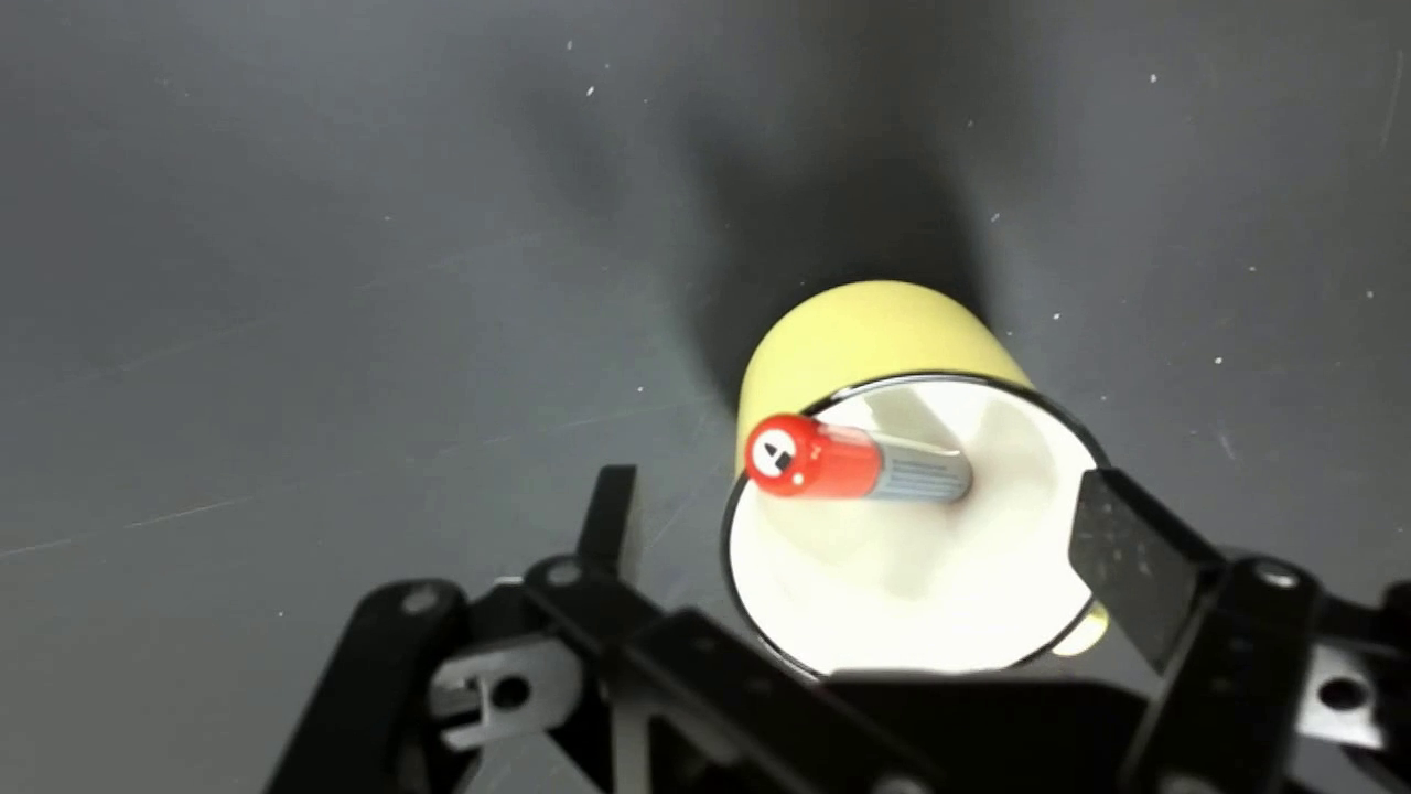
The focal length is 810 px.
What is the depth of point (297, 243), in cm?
25.8
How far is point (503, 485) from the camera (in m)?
0.296
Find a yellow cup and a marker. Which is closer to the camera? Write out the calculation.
Yellow cup: pixel (869, 332), depth ~ 21.0 cm
Marker: pixel (810, 459), depth ~ 16.1 cm
Depths: 16.1 < 21.0
Answer: marker
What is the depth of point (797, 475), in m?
0.161
